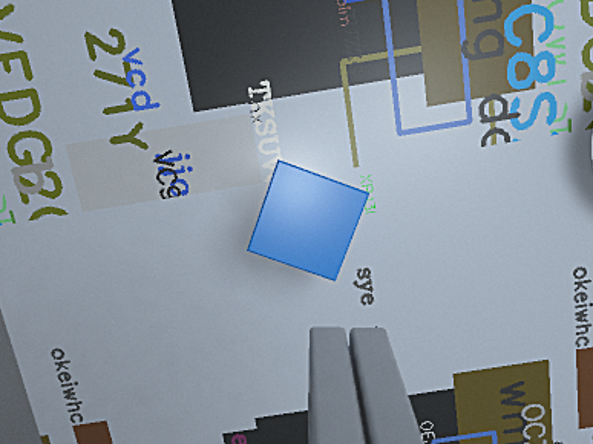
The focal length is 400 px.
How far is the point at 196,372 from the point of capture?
0.251 meters

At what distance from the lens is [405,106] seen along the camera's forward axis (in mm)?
233

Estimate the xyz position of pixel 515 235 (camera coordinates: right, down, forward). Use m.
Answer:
(0.131, 0.008, 0.242)

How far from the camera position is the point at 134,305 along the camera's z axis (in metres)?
0.246

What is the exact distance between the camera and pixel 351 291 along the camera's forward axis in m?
0.246

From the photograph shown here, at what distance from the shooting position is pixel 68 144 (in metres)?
0.235

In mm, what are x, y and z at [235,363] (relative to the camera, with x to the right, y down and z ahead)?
(-39, 90, 251)

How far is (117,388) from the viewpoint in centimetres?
25.2

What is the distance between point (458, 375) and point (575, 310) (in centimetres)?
8.2

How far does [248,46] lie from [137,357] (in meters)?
0.197

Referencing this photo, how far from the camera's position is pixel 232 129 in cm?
23.4

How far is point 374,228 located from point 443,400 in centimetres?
12.2

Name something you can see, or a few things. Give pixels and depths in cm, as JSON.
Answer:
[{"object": "block", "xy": [307, 221], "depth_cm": 19.4}]

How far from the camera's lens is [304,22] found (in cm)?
22.8
